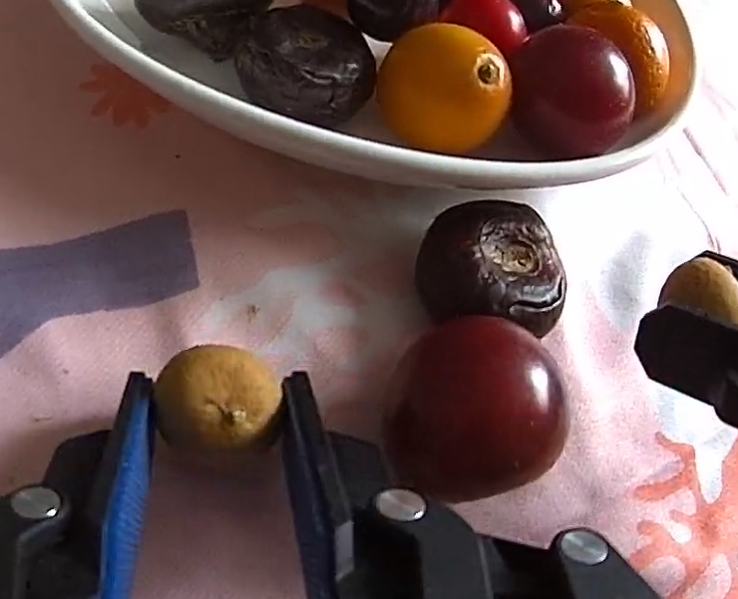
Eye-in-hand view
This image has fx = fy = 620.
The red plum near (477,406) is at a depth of 11.5 centimetres.
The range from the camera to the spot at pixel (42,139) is 15.2 centimetres.
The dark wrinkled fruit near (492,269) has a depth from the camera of 14.7 centimetres.
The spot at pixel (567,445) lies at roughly 15.0 centimetres from the camera.
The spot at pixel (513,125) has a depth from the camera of 16.7 centimetres.
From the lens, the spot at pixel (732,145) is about 23.1 centimetres away.
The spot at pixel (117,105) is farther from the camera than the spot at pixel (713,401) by 5.2 centimetres.
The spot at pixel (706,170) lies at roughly 21.8 centimetres from the camera.
